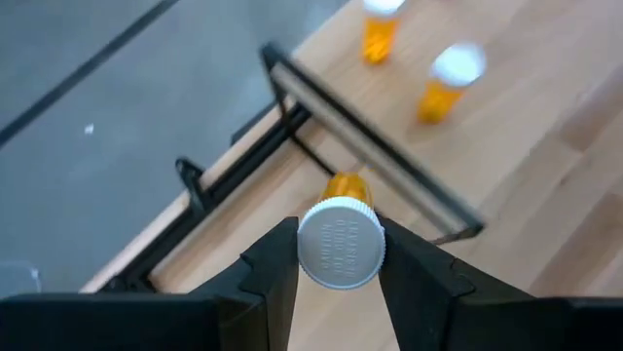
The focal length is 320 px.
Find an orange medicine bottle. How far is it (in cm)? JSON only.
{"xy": [341, 238], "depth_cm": 9.0}
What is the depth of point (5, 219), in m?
1.306
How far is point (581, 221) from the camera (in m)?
0.350
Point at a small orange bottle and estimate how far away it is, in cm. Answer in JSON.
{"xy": [459, 66], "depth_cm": 18.4}
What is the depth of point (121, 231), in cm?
126.3
